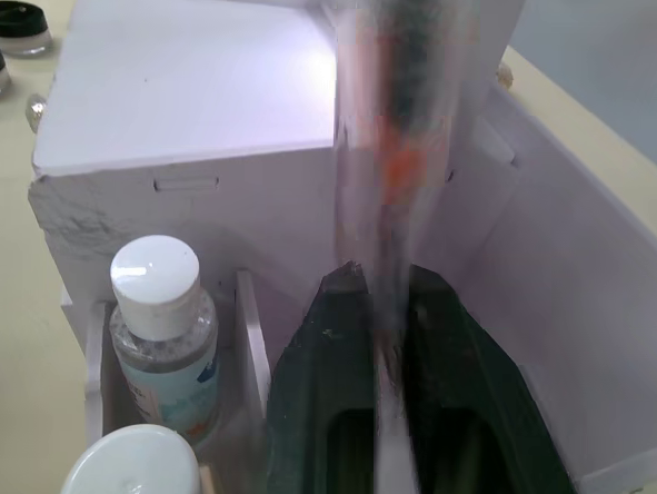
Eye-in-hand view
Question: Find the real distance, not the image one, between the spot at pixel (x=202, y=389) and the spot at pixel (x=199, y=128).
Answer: About 8.6 centimetres.

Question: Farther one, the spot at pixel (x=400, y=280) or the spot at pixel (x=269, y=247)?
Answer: My answer is the spot at pixel (x=269, y=247).

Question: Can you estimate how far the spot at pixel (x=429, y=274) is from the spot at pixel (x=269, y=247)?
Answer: 9.5 centimetres

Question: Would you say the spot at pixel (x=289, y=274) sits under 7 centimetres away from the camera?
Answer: Nope.

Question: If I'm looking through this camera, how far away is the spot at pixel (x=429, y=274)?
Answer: I'd say 7.6 centimetres.

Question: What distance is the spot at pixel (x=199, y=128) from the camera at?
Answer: 14.1 centimetres from the camera.

